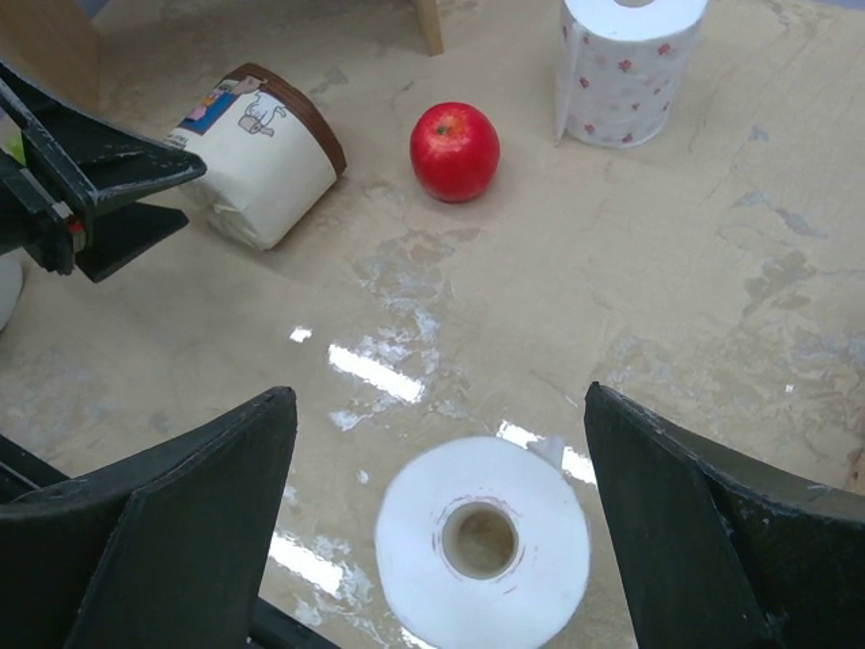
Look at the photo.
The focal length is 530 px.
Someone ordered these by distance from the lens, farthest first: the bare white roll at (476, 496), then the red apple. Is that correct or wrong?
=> wrong
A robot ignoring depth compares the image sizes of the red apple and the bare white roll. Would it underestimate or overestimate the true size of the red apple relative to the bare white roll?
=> underestimate
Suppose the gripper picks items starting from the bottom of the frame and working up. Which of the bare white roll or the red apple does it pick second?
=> the red apple
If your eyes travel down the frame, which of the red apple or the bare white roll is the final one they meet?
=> the bare white roll
